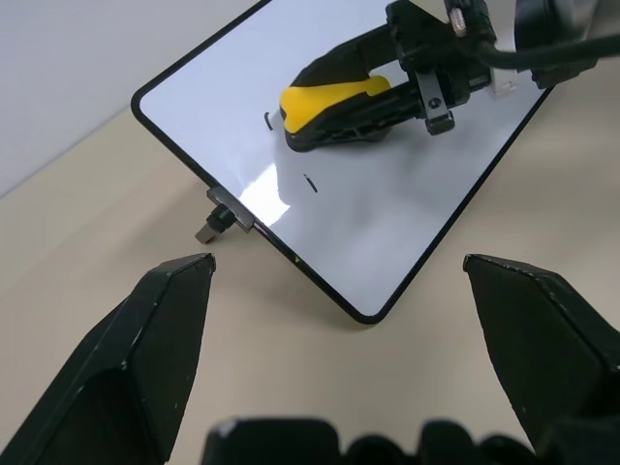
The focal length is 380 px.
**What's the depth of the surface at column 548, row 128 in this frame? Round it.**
31 centimetres

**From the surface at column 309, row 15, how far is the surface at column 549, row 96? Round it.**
21 centimetres

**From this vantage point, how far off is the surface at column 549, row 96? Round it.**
32 centimetres

